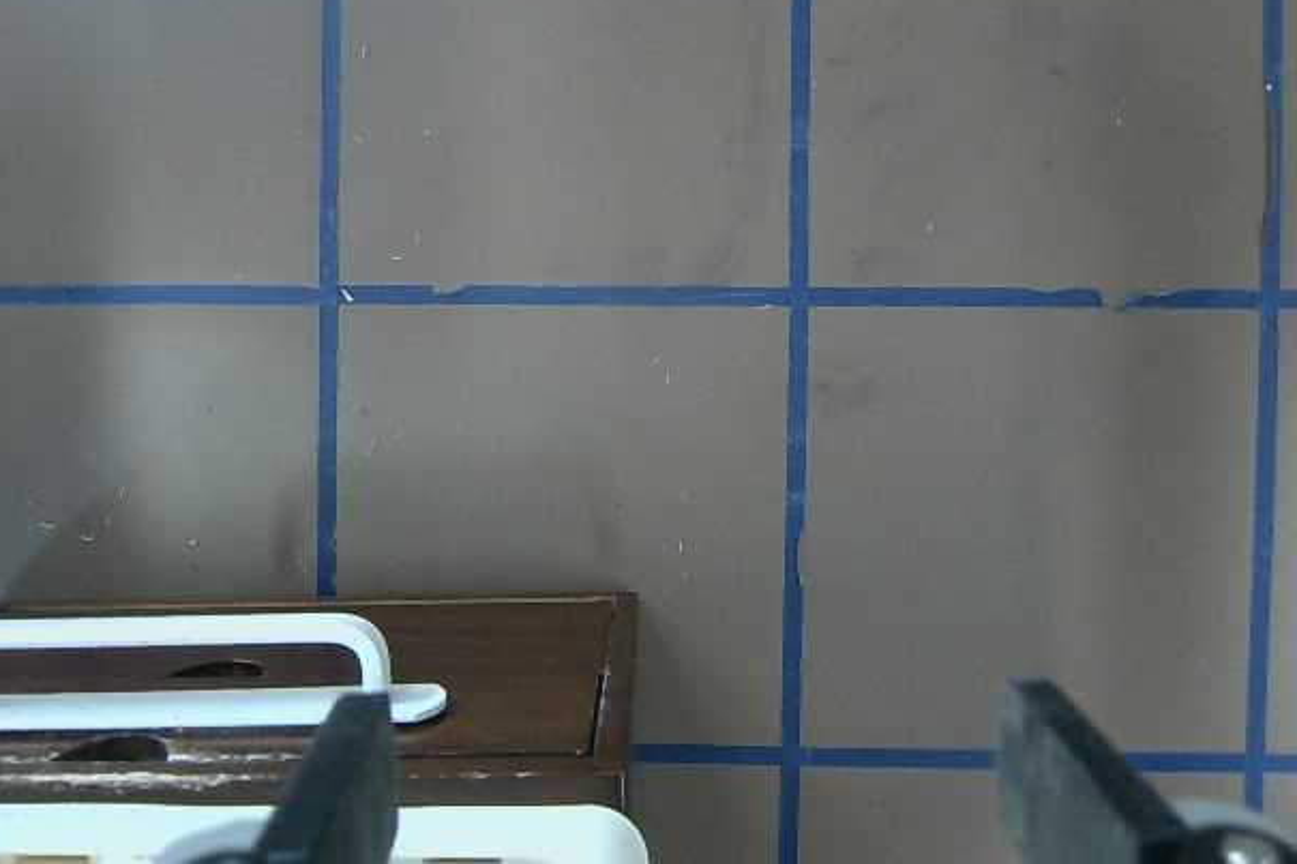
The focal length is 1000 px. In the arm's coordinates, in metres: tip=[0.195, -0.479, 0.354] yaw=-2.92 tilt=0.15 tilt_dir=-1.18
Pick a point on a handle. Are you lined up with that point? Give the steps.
Handle: at (204, 708)
Going straight down, the gripper lands at: (664, 494)
Offset right in the image ~ -0.182 m
Offset up in the image ~ -0.067 m
Image right, in the arm's axes = (cos(yaw), sin(yaw)) = (cos(-2.92), sin(-2.92)) = (-0.976, -0.220)
Image up, in the arm's axes = (-sin(yaw), cos(yaw)) = (0.220, -0.976)
Move = offset right * image right + offset up * image up = -0.182 * (-0.976, -0.220) + (-0.067) * (0.220, -0.976) = (0.163, 0.105) m
Goal = tip + move = (0.195, -0.479) + (0.163, 0.105) = (0.358, -0.374) m
Length of the move = sqrt(0.163**2 + 0.105**2) = 0.194 m
Lined up (within 0.02 m)? 0.194 >= 0.02, so no
